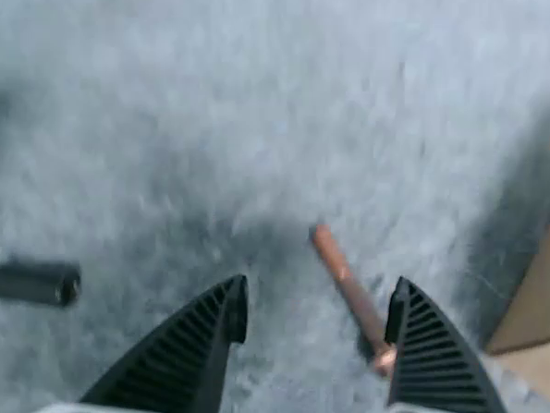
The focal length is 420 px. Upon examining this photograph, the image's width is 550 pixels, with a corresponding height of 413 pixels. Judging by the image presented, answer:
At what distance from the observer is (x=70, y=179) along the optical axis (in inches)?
8.83

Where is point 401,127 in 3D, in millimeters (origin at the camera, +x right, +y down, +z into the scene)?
(74, -46, 242)

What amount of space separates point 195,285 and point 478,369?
0.445ft

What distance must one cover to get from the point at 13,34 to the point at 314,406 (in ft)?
0.965

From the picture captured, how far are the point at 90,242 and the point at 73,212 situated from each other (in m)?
0.020

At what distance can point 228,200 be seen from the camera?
8.59 inches

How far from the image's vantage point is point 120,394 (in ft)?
0.259

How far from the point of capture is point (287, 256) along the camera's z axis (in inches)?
7.99

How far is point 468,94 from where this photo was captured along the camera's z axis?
0.255 m

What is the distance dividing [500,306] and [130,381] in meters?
0.172

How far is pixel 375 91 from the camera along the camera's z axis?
0.256 metres

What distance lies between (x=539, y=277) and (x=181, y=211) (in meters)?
0.169

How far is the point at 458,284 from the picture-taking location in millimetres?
196

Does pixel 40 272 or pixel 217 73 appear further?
pixel 217 73

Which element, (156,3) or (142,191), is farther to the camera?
(156,3)

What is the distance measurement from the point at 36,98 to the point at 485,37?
11.40 inches

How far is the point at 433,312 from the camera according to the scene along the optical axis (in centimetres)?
10.8

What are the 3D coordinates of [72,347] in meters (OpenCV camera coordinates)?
(-0.088, 0.061, 0.183)

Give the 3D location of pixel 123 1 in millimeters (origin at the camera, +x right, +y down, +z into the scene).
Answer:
(-106, -144, 297)

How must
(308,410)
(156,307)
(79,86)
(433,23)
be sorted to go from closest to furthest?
1. (308,410)
2. (156,307)
3. (79,86)
4. (433,23)

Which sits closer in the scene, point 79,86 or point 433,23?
point 79,86

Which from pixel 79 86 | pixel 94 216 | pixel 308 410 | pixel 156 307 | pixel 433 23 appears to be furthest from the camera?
pixel 433 23

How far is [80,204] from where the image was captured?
8.54 inches
